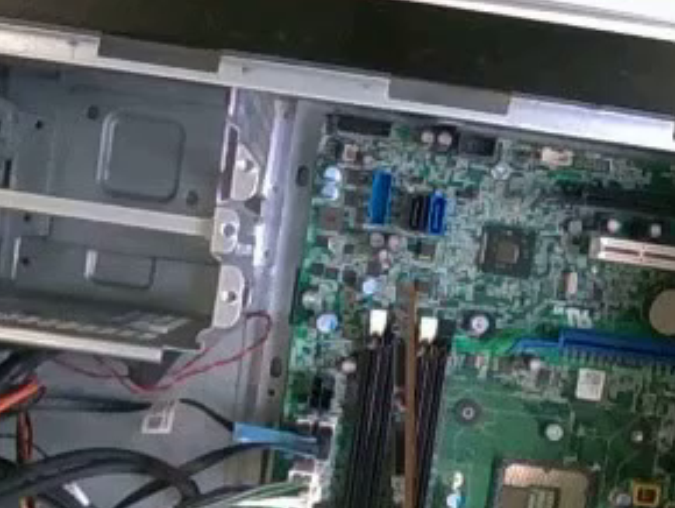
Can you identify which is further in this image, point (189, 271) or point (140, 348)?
point (189, 271)

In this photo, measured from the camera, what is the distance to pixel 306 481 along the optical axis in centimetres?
37.1

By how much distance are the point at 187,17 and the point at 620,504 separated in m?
0.28

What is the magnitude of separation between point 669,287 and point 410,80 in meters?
0.20

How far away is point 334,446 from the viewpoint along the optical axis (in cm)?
38.8

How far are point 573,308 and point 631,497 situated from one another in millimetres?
87

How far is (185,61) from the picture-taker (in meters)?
0.24

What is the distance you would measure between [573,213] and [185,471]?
0.20m

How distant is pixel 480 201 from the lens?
394 millimetres

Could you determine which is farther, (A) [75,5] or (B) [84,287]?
(B) [84,287]

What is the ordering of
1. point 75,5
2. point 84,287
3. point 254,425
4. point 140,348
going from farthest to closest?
point 84,287 → point 254,425 → point 140,348 → point 75,5

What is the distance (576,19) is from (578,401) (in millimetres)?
166

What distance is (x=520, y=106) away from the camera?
245 millimetres

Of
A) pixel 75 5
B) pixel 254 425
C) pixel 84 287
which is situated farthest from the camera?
pixel 84 287

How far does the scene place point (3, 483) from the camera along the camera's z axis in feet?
1.06

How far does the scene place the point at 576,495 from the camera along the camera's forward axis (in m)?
0.40

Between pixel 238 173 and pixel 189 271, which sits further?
pixel 189 271

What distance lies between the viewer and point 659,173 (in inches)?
15.61

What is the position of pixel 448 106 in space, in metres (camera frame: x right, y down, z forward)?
(0.029, -0.038, 0.244)

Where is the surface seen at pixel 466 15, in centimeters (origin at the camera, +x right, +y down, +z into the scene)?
(3.3, -6.1, 23.9)

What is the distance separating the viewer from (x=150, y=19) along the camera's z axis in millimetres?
238

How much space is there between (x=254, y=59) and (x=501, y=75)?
0.209 ft

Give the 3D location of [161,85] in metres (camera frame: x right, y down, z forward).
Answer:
(-0.076, -0.073, 0.405)
